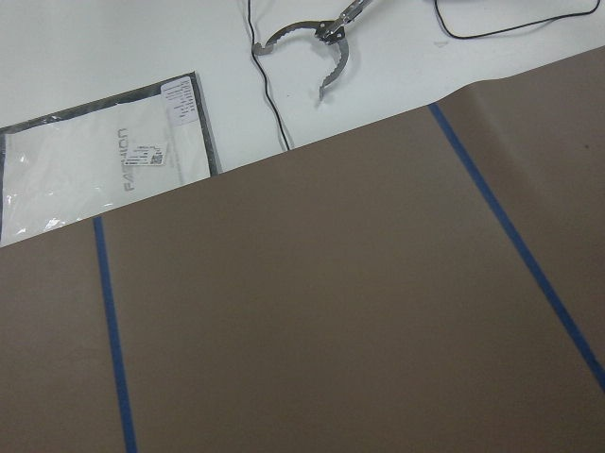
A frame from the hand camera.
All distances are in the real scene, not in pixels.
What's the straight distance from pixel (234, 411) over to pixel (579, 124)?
45.8 cm

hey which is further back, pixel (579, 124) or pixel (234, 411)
Pixel (579, 124)

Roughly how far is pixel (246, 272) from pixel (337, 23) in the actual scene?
45.4 cm

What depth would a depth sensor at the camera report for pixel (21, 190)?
64.6 cm

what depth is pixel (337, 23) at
68.7 cm

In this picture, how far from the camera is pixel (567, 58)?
50.6 cm

